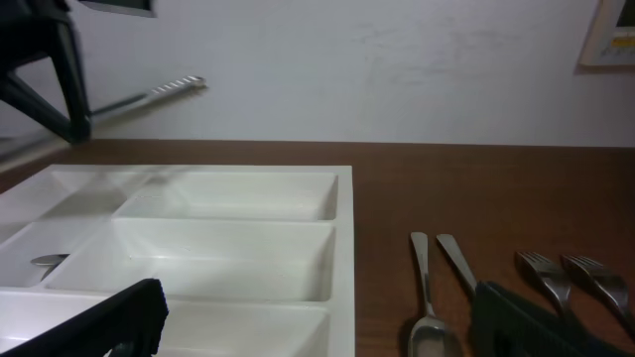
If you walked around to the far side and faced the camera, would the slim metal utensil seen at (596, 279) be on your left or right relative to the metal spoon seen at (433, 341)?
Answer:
left
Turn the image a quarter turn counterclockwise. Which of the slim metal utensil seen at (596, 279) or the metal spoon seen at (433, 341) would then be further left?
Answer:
the slim metal utensil
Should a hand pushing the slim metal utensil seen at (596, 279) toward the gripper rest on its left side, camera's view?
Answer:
no
